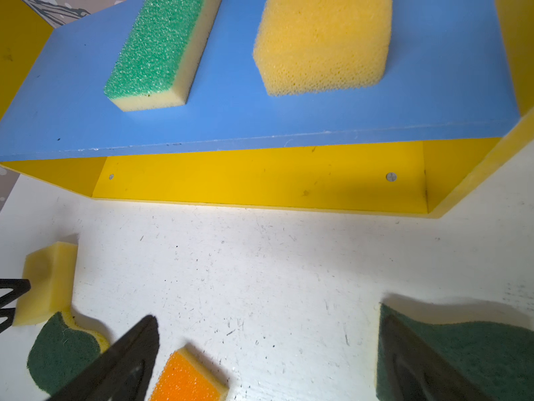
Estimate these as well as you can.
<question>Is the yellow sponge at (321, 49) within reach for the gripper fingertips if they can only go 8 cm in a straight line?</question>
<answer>no</answer>
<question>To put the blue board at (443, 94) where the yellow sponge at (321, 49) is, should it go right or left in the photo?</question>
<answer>left</answer>
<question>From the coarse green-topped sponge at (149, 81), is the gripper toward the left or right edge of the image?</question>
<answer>right</answer>
